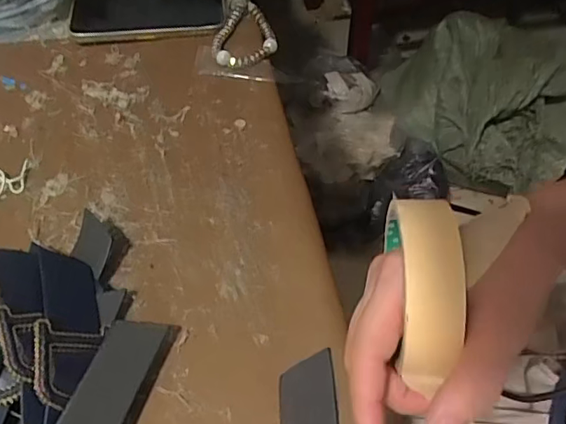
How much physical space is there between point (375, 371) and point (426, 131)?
1.042 metres

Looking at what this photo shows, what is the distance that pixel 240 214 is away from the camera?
1.247 ft

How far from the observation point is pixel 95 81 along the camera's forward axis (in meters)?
0.473

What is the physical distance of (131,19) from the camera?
1.968ft

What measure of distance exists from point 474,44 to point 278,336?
109.5cm

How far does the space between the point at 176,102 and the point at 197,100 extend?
0.060 feet

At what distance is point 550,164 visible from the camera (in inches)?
48.46

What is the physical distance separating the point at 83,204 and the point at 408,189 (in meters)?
0.963

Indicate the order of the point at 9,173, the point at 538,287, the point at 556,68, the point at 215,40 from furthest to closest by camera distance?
the point at 556,68 → the point at 215,40 → the point at 9,173 → the point at 538,287

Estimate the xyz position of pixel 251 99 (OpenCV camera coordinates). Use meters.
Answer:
(-0.029, -0.100, 0.456)

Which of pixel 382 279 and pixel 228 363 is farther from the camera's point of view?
pixel 228 363

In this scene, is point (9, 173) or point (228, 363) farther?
point (9, 173)

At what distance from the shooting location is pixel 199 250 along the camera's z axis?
35.9 centimetres

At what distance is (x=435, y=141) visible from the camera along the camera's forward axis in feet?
3.984

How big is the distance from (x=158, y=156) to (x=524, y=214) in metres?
0.274

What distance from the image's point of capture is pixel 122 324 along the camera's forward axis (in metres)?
0.300

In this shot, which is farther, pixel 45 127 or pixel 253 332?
pixel 45 127

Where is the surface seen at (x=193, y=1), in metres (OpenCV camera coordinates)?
(-0.100, -0.234, 0.567)

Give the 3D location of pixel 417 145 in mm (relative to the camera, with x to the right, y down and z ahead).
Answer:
(310, -155, 1220)

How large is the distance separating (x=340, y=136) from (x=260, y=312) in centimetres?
90.8

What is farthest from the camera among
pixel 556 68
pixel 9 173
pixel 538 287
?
pixel 556 68

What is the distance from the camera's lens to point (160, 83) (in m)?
0.468

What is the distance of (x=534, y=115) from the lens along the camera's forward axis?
117.1cm
